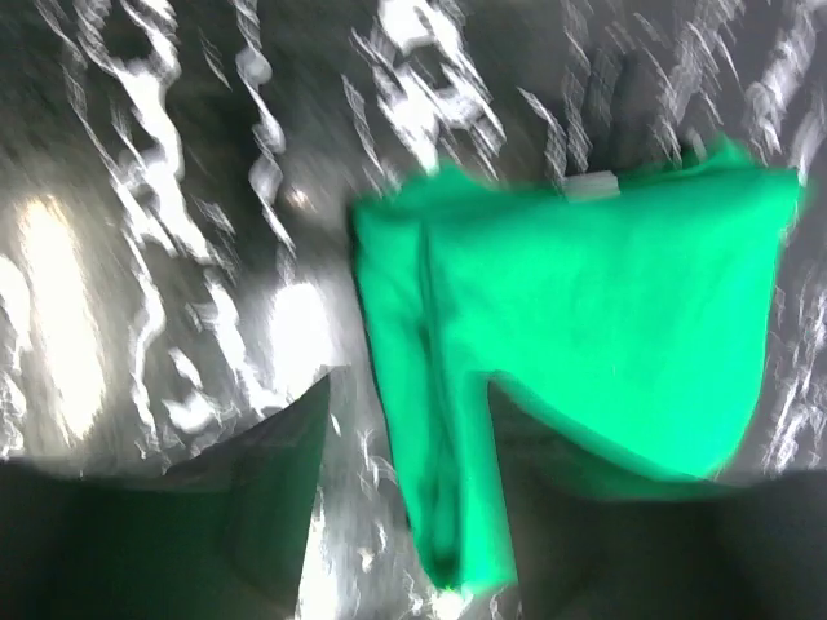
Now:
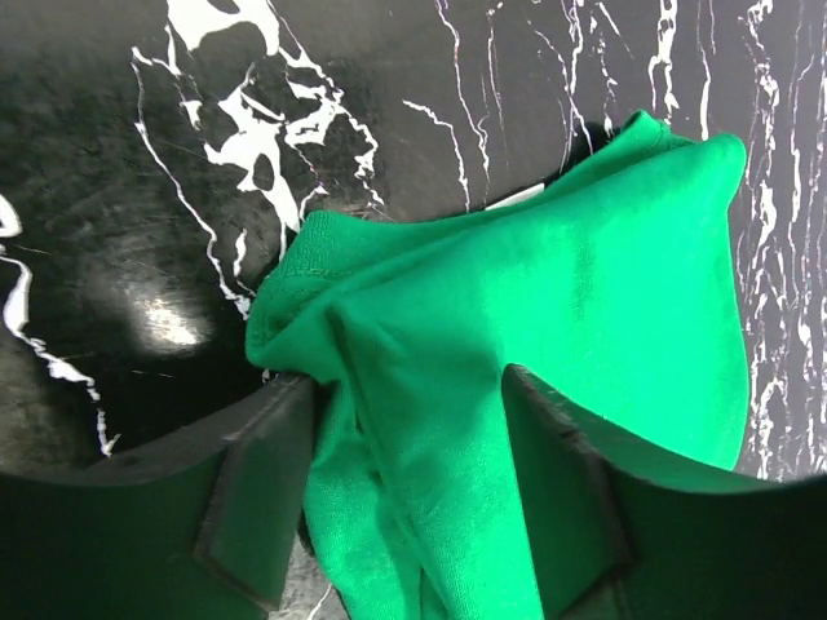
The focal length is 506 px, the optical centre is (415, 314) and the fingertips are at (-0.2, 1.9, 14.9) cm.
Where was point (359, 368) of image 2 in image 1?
[432, 270]
